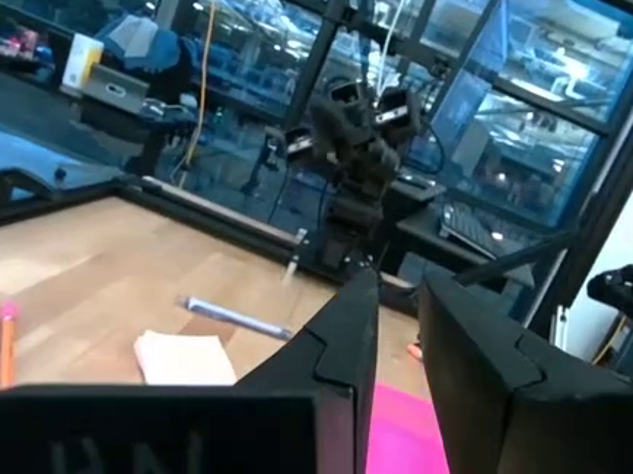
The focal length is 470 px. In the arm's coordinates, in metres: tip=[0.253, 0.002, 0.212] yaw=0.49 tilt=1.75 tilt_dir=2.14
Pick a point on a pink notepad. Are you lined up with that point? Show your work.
Pink notepad: pixel (406, 449)
Spot straight below the gripper: below the image
Offset right in the image ≈ 0.133 m
Offset up in the image ≈ 0.290 m
Image right, in the arm's axes = (cos(yaw), sin(yaw)) = (cos(0.49), sin(0.49)) = (0.882, 0.471)
Image up, in the arm's axes = (-sin(yaw), cos(yaw)) = (-0.471, 0.882)
Move = offset right × image right + offset up × image up = 0.133 × (0.882, 0.471) + 0.290 × (-0.471, 0.882) = (-0.019, 0.318) m
Target = tip + move = (0.253, 0.002) + (-0.019, 0.318) = (0.234, 0.320) m
Length of the move = √((-0.019)² + 0.318²) = 0.319 m
Lined up (within 0.02 m)? 0.319 ≥ 0.02, so no
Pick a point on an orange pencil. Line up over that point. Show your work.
Orange pencil: pixel (8, 311)
Spot straight below the gripper: below the image
Offset right in the image ≈ -0.233 m
Offset up in the image ≈ 0.267 m
Image right, in the arm's axes = (cos(yaw), sin(yaw)) = (cos(0.49), sin(0.49)) = (0.882, 0.471)
Image up, in the arm's axes = (-sin(yaw), cos(yaw)) = (-0.471, 0.882)
Move = offset right × image right + offset up × image up = -0.233 × (0.882, 0.471) + 0.267 × (-0.471, 0.882) = (-0.331, 0.126) m
Target = tip + move = (0.253, 0.002) + (-0.331, 0.126) = (-0.078, 0.128) m
Length of the move = √((-0.331)² + 0.126²) = 0.354 m
Already lined up (within 0.02 m)? 0.354 ≥ 0.02, so no
